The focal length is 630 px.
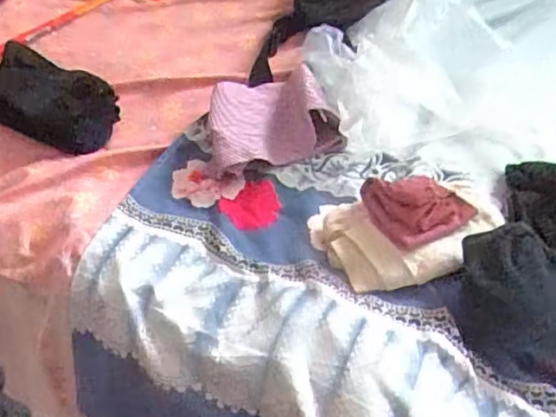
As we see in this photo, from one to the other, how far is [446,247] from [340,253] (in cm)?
10.2

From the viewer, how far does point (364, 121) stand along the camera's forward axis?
76.0 cm

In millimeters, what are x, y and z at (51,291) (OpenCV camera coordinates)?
(-241, 88, 660)

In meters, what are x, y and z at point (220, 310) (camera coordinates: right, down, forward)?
(-0.057, 0.099, 0.614)

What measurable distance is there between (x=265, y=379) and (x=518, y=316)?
0.241 m

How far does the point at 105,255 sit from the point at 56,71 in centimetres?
27.1

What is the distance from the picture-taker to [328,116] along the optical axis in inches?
28.67

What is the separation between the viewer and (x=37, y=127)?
2.447 feet

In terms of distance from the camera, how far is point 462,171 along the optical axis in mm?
728

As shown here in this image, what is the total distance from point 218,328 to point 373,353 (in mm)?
147

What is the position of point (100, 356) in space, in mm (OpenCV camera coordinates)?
(-182, 152, 639)

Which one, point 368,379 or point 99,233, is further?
point 99,233

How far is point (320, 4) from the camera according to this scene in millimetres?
916

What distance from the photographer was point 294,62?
0.882m

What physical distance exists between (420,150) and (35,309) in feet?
1.544

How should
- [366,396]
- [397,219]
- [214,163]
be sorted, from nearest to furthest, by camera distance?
[366,396] < [397,219] < [214,163]

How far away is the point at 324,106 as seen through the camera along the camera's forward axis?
2.360 ft

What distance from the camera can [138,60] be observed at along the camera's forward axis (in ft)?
2.747

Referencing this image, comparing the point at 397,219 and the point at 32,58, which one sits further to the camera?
the point at 32,58

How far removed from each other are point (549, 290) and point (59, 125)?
0.562m

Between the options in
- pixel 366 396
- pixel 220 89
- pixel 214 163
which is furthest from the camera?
pixel 220 89

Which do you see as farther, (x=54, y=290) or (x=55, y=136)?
(x=55, y=136)

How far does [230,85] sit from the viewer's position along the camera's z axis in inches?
31.42
